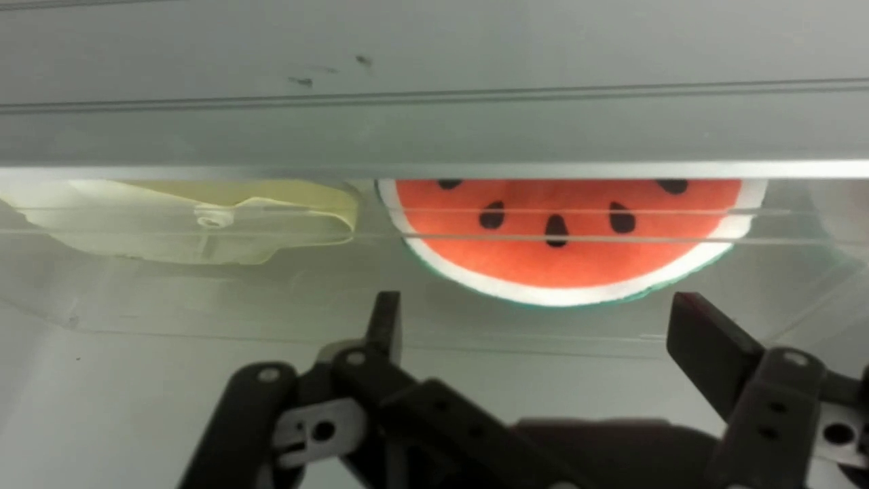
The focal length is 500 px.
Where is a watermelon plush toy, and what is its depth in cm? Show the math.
Position in the image: (563, 265)
Edge pixels: (407, 243), (732, 242)
Size in the image = √((732 - 407)² + (243 - 242)²) = 325 px
Actual size ≈ 11.0 cm
Depth = focal length · actual size / size in the image = 500 · 11.0 / 325 = 16.9 cm
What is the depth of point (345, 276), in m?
0.270
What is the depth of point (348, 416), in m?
0.114
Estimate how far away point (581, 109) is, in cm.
11.2
